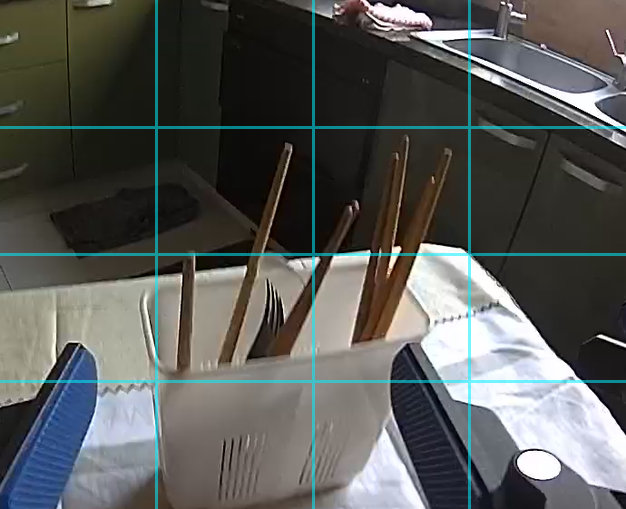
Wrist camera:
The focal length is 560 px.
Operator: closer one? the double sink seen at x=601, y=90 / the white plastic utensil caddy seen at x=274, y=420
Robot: the white plastic utensil caddy
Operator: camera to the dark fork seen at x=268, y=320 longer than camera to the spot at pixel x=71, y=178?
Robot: no
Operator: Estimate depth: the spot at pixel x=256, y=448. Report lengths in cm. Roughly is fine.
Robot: 30 centimetres
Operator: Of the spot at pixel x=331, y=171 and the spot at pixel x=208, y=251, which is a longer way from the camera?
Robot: the spot at pixel x=208, y=251
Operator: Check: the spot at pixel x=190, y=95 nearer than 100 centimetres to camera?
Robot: no
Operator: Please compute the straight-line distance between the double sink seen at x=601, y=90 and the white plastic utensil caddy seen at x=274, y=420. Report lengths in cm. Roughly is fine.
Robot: 111 centimetres
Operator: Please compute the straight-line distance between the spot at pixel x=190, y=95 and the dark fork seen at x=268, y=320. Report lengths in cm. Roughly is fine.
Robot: 163 centimetres
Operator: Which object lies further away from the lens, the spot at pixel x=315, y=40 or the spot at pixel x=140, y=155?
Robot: the spot at pixel x=140, y=155
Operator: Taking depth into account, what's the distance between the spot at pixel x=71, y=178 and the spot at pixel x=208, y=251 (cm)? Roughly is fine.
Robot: 55 centimetres
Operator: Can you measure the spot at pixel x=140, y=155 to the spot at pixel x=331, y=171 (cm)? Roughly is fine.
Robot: 84 centimetres
